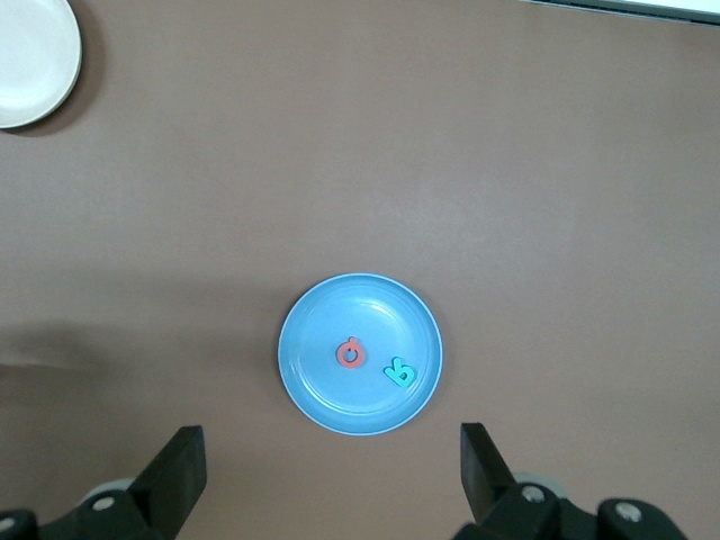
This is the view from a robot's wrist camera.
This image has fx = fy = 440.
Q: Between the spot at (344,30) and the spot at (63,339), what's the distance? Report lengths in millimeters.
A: My estimate is 525 mm.
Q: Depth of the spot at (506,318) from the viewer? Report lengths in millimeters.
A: Roughly 541 mm from the viewpoint.
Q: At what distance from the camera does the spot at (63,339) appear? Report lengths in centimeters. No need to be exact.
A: Maybe 55 cm.
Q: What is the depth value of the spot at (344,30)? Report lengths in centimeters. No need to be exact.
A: It's 53 cm away.
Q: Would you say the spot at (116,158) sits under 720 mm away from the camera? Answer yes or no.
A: yes
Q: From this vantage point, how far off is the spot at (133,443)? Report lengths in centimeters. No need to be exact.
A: Depth: 55 cm.
